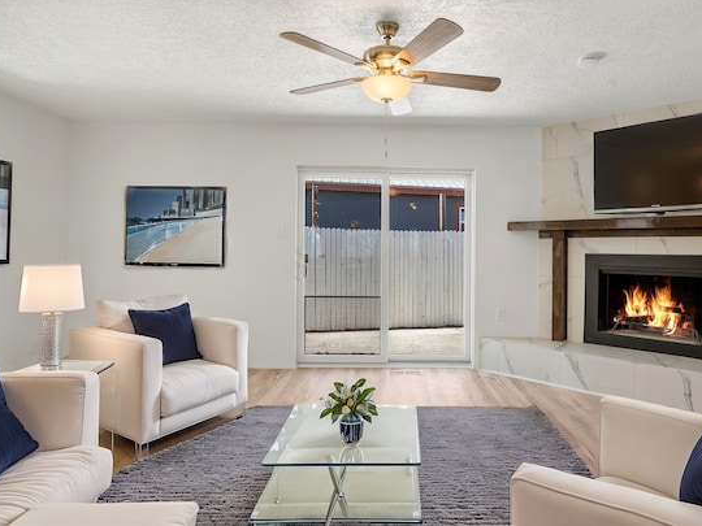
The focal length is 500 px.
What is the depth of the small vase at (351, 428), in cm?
221.3
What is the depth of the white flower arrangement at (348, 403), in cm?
224.7
